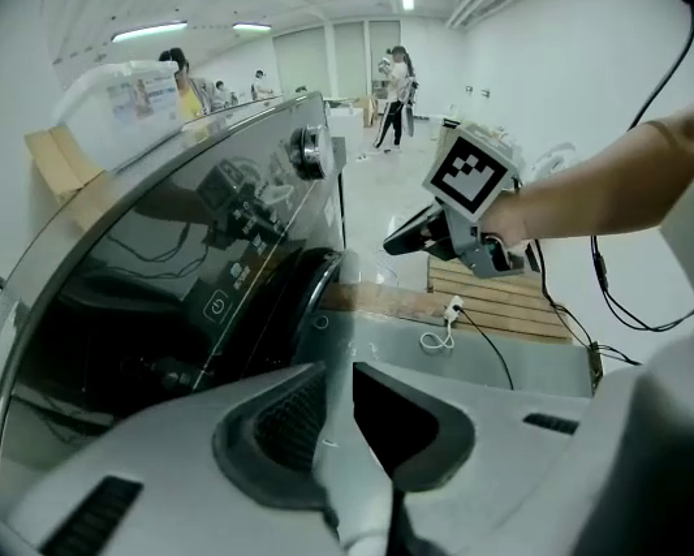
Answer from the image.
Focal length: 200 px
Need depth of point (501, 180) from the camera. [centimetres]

13.5

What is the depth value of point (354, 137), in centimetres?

265.5

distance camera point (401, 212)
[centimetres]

183.4

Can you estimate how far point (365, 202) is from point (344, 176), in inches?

25.0

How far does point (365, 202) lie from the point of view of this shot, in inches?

76.6

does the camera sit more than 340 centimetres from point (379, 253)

No

